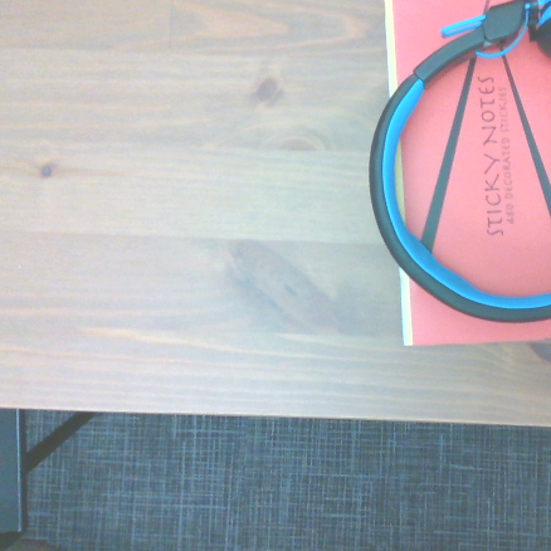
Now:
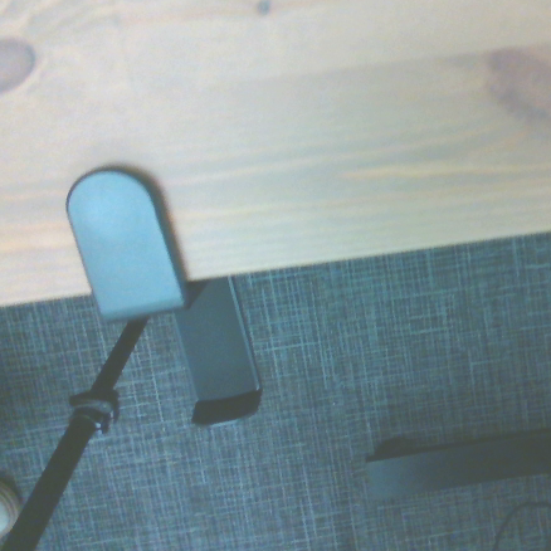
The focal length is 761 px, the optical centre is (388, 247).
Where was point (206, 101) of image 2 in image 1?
out of view
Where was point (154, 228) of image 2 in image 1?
out of view
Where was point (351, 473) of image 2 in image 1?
out of view
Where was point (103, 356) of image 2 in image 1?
hidden
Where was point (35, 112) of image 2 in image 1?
out of view
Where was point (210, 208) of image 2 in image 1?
out of view
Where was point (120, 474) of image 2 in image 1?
out of view
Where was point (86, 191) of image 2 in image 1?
out of view
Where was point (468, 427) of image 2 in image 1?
out of view
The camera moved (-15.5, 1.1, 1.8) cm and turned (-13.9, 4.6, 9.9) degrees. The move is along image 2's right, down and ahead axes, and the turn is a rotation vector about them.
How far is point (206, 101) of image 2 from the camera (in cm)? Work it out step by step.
Match in image 1: out of view, so can't triangulate
Depth ≈ 33.3 cm
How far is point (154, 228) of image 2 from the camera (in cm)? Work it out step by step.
Match in image 1: out of view, so can't triangulate
Depth ≈ 33.1 cm
